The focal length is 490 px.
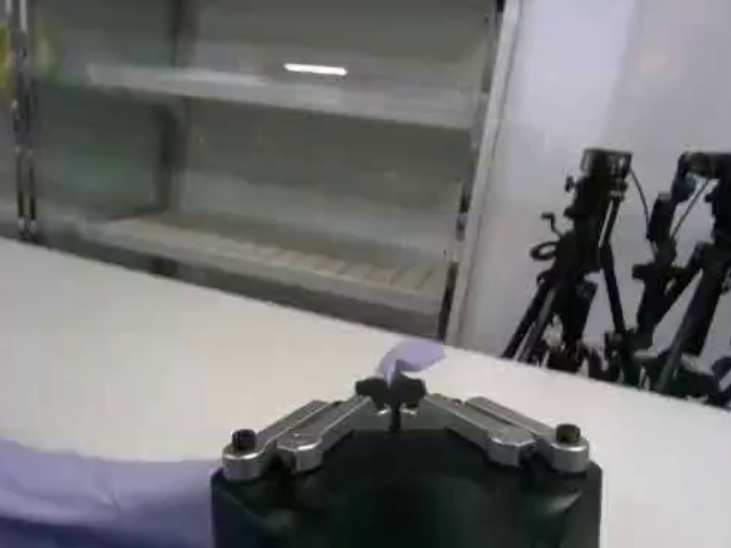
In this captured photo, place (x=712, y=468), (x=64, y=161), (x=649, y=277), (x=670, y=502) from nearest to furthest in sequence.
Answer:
(x=670, y=502), (x=712, y=468), (x=649, y=277), (x=64, y=161)

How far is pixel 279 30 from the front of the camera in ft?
4.513

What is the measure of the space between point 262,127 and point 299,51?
0.230 metres

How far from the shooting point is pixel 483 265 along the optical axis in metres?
1.349

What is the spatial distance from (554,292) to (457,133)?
49.5 cm

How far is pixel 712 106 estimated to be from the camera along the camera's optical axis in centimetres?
126.3

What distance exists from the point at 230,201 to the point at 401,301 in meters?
0.740

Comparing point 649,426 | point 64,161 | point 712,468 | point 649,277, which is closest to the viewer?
point 712,468

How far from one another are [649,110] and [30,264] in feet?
4.693

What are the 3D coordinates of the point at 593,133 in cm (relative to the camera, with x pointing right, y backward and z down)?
(62.2, -132.9, -38.3)

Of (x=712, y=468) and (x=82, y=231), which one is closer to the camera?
(x=712, y=468)

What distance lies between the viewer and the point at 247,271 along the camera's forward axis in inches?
43.31

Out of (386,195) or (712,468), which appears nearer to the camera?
(712,468)

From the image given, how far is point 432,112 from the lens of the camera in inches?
36.48

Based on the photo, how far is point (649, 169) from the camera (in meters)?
1.315

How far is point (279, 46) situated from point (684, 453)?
4.426 feet

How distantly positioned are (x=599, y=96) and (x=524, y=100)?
19.7cm

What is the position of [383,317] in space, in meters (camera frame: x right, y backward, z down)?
(0.051, -1.387, 0.124)

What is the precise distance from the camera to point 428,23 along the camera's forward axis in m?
1.261

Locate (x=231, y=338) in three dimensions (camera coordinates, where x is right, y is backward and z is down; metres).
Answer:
(-0.146, -0.540, 0.071)

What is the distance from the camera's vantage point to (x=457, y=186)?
128.3 cm

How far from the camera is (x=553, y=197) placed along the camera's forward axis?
1.326 meters

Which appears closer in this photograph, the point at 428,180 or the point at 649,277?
the point at 649,277
